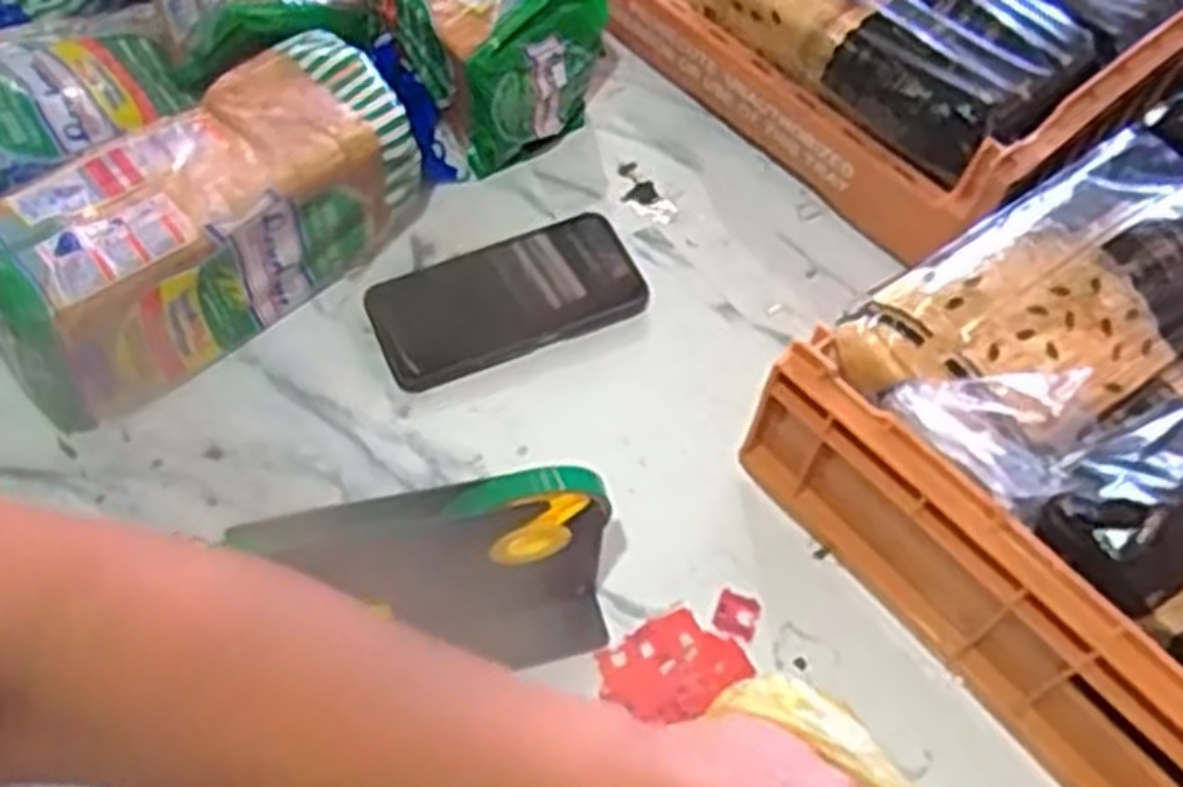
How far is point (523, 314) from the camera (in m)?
0.70
